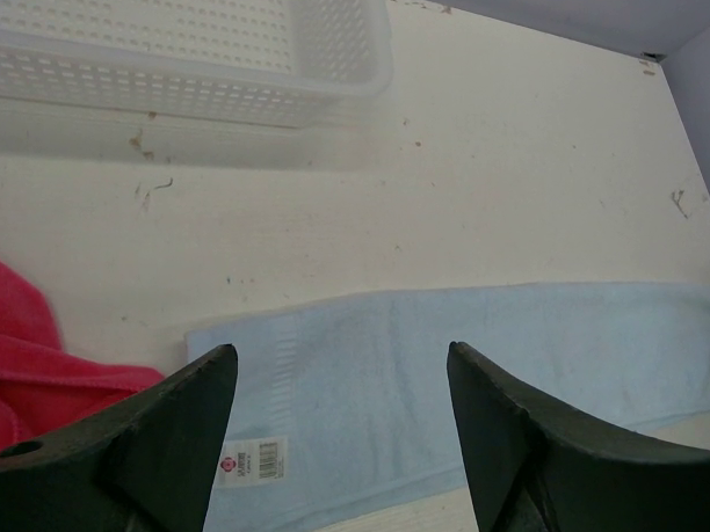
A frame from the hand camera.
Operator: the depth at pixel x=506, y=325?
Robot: 450 millimetres
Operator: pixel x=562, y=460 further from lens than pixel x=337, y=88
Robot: No
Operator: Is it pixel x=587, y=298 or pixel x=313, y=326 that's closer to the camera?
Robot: Pixel x=313, y=326
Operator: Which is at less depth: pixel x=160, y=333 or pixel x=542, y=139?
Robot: Pixel x=160, y=333
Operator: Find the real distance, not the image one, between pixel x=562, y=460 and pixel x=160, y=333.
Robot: 311 millimetres
